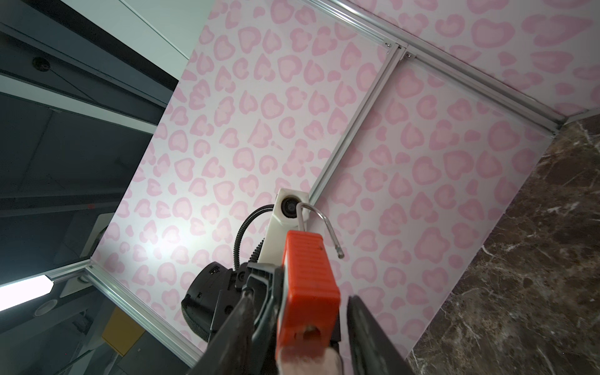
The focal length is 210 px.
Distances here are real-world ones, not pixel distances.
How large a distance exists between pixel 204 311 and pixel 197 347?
0.59 m

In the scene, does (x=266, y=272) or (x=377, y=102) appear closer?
(x=266, y=272)

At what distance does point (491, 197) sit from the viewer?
537mm

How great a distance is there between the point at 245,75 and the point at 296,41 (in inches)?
6.92

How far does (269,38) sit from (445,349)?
842mm

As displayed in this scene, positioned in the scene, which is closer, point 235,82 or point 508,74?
point 508,74

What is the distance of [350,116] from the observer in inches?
23.23

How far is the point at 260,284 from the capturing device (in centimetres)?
15.7

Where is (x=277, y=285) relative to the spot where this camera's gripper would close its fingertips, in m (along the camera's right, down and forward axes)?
(-0.010, -0.004, 0.012)

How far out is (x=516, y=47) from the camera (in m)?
0.42

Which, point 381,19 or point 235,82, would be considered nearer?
point 381,19

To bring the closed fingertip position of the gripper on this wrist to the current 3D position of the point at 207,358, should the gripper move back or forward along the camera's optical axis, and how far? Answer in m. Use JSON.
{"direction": "back", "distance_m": 0.032}

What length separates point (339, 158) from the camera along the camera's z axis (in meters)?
0.56

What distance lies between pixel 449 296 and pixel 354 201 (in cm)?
29.8

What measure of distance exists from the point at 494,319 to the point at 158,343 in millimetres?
954

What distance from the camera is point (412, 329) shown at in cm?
56.9

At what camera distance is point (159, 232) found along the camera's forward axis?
0.69 metres

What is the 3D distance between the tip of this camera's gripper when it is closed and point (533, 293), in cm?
46.2

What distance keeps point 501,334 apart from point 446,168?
13.80 inches

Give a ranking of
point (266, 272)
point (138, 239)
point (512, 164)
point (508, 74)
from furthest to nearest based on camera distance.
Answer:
point (138, 239), point (512, 164), point (508, 74), point (266, 272)

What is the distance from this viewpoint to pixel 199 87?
0.66 m

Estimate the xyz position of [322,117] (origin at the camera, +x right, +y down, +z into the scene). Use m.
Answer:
(0.069, -0.191, 0.605)

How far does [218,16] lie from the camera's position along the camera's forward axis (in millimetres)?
646

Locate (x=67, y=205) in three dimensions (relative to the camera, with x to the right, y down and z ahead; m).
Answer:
(-2.138, 0.146, 1.938)

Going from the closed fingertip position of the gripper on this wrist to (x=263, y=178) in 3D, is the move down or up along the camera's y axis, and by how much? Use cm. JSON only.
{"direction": "up", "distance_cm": 7.8}

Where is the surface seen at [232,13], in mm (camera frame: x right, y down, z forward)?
(-200, -497, 638)

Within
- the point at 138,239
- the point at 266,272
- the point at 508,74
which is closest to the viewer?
the point at 266,272
